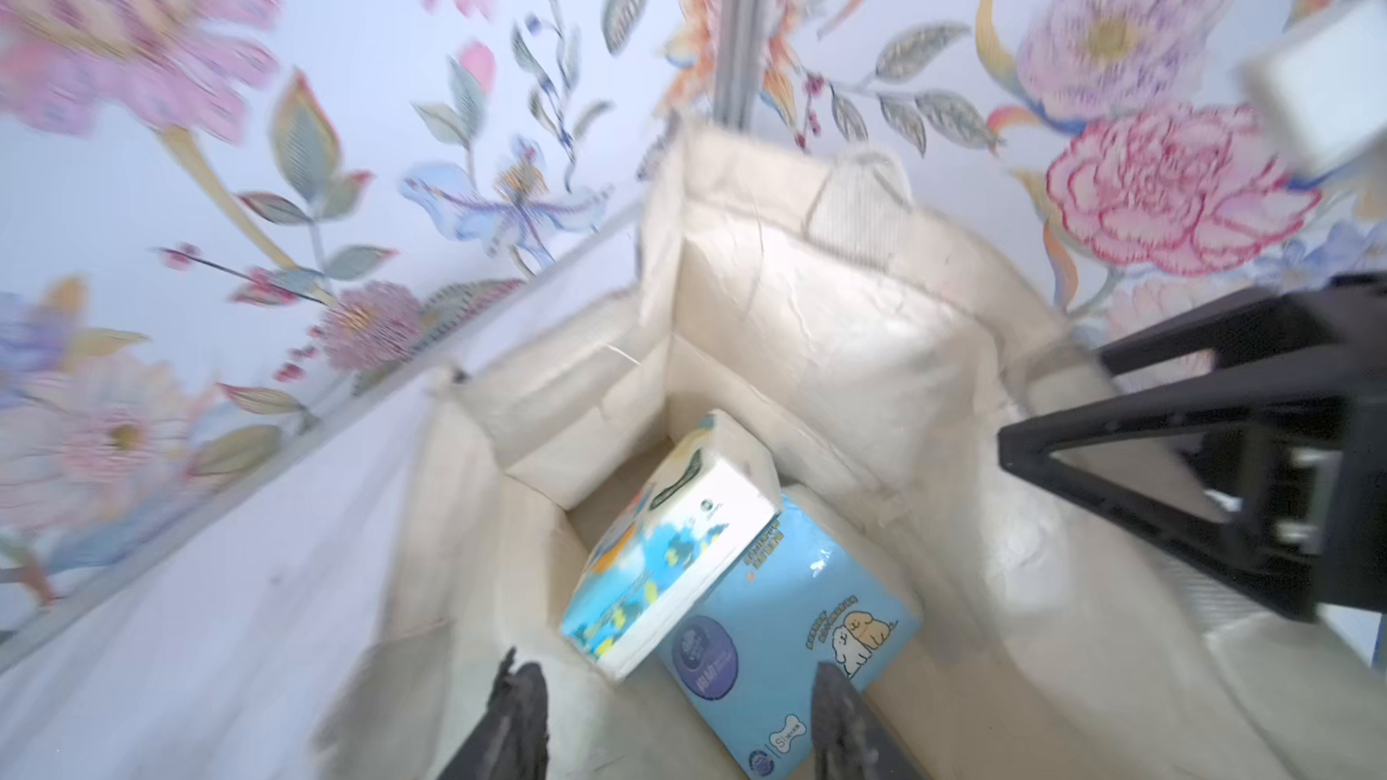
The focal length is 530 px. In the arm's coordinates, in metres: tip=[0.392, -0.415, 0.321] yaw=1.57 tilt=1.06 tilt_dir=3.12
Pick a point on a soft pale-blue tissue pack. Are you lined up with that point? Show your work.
Soft pale-blue tissue pack: pixel (814, 599)
Where the gripper would land, going straight down: (668, 747)
Offset right in the image ≈ 0.079 m
Offset up in the image ≈ 0.063 m
Image right, in the arm's axes = (cos(yaw), sin(yaw)) = (cos(1.57), sin(1.57)) = (0.001, 1.000)
Image up, in the arm's axes = (-sin(yaw), cos(yaw)) = (-1.000, 0.001)
Move = offset right × image right + offset up × image up = 0.079 × (0.001, 1.000) + 0.063 × (-1.000, 0.001) = (-0.063, 0.079) m
Goal = tip + move = (0.392, -0.415) + (-0.063, 0.079) = (0.329, -0.336) m
Length of the move = √((-0.063)² + 0.079²) = 0.101 m
Lined up (within 0.02 m)? 0.101 ≥ 0.02, so no
